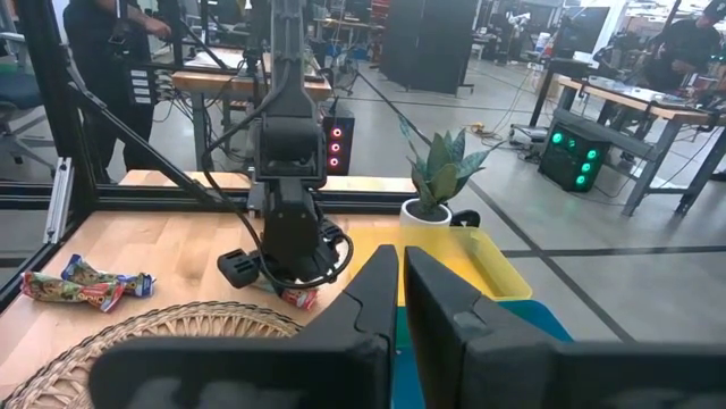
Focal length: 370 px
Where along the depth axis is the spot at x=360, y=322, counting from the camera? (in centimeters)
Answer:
6.2
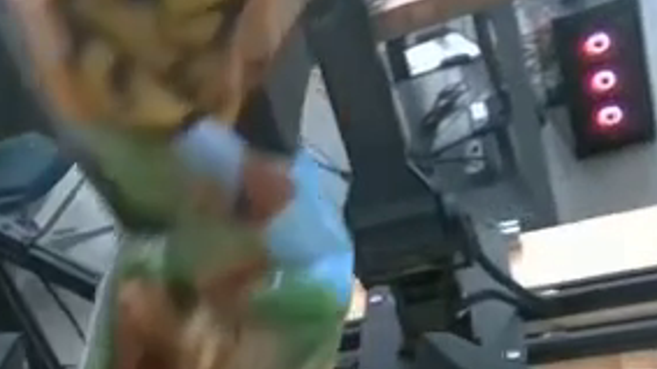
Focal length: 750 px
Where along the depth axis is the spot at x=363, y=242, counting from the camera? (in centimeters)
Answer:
55.3
